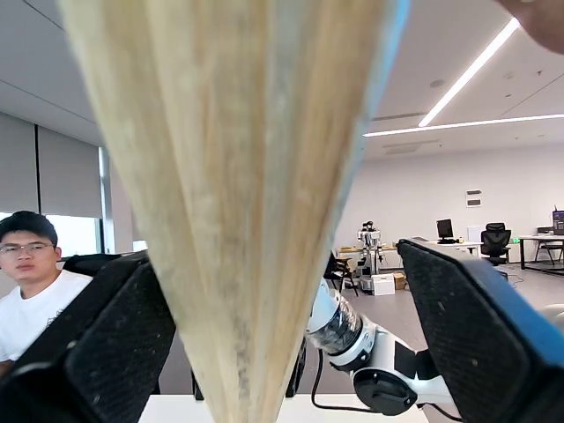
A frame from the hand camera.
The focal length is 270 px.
The picture puts the spot at [144, 400] at a depth of 71 millimetres.
The range from the camera to the spot at [209, 318] is 69 millimetres.
Of the spot at [270, 50] and the spot at [136, 398], the one in front from the camera's view is the spot at [270, 50].
The spot at [265, 186] is at a depth of 48 millimetres.
The range from the camera to the spot at [451, 364] is 69 millimetres.
The spot at [434, 307] has a depth from the camera of 76 millimetres.
Measured point to point, the spot at [144, 400] and the spot at [451, 364] are 81 millimetres apart.
The 3D distance between the spot at [209, 318] and the spot at [265, 186] comes to 41 millimetres.
